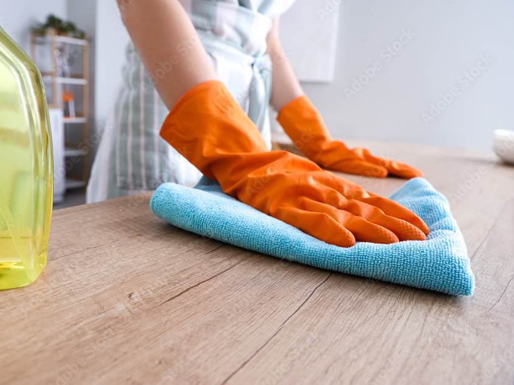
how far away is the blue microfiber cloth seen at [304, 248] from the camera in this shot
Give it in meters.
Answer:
0.451 meters from the camera.
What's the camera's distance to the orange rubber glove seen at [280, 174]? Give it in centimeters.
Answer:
Depth: 53.5 centimeters.
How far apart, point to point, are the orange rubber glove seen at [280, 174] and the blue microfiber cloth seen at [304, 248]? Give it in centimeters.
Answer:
Straight line: 10.7 centimeters.
